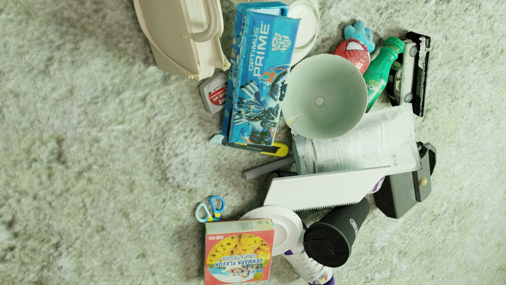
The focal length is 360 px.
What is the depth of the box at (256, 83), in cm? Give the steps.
Edges: (269, 2), (251, 144)
Real size across the line of sight ~ 24.3 cm
Size in the image = sqrt((269 - 251)**2 + (144 - 2)**2) = 143 px
Distance = focal length * real size / size in the image = 360 * 24.3 / 143 = 61.2 cm
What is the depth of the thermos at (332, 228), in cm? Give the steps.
Edges: (364, 197), (333, 267)
Real size across the line of sight ~ 18.2 cm
Size in the image = sqrt((364 - 333)**2 + (267 - 197)**2) = 77 px
Distance = focal length * real size / size in the image = 360 * 18.2 / 77 = 85.1 cm
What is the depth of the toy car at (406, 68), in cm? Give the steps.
Edges: (421, 34), (413, 113)
Real size across the line of sight ~ 18.8 cm
Size in the image = sqrt((421 - 413)**2 + (113 - 34)**2) = 79 px
Distance = focal length * real size / size in the image = 360 * 18.8 / 79 = 85.7 cm
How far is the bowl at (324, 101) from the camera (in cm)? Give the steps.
Edges: (283, 99), (367, 98)
Real size across the line of sight ~ 17.4 cm
Size in the image = sqrt((367 - 283)**2 + (99 - 98)**2) = 84 px
Distance = focal length * real size / size in the image = 360 * 17.4 / 84 = 74.6 cm
